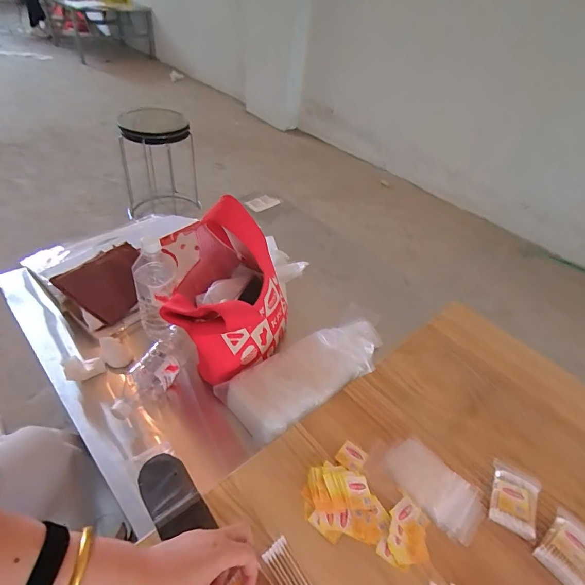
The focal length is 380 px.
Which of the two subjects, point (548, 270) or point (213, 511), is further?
point (548, 270)

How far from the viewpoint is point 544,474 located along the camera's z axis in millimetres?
571

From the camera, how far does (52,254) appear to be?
38.01 inches

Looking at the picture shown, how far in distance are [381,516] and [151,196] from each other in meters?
2.27

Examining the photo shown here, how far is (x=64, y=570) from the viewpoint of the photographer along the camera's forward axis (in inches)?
12.91

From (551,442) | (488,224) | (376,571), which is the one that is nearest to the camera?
(376,571)

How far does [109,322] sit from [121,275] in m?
0.10

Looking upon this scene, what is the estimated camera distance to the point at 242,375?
0.64 metres

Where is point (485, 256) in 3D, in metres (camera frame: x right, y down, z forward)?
(0.914, -0.169, 1.794)

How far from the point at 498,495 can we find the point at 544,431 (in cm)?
14.8

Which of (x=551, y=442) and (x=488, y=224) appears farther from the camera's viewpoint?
(x=488, y=224)

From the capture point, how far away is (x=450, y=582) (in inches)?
18.22

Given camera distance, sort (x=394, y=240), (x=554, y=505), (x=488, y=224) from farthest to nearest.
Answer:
1. (x=488, y=224)
2. (x=394, y=240)
3. (x=554, y=505)

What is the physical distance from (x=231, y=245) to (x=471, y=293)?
4.245 feet

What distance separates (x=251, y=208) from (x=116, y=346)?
0.60m

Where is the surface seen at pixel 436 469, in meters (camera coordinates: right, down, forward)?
(0.211, 0.260, 0.556)

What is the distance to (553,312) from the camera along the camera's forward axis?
1663 millimetres

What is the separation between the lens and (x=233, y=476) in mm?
543

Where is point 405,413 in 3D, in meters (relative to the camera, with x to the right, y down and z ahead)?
(0.190, 0.203, 0.639)

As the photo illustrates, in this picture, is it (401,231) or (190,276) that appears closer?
(190,276)

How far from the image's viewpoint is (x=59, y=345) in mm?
767

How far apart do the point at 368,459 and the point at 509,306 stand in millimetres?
1378

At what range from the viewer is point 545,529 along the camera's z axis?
520mm
